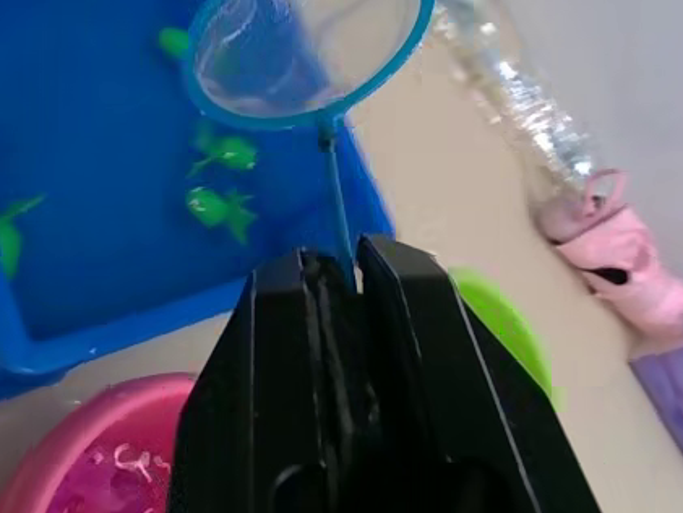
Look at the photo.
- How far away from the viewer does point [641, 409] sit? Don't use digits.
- Fifty-eight centimetres.
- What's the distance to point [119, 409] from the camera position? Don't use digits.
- Twenty centimetres.
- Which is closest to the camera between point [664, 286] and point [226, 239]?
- Point [226, 239].
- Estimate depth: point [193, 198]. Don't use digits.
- Thirty centimetres.
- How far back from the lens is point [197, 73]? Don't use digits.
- Nineteen centimetres.
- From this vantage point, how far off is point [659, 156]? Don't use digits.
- Sixty-three centimetres.
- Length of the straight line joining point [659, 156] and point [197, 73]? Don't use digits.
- Fifty-seven centimetres.
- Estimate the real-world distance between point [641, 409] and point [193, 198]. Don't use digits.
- Forty-seven centimetres.
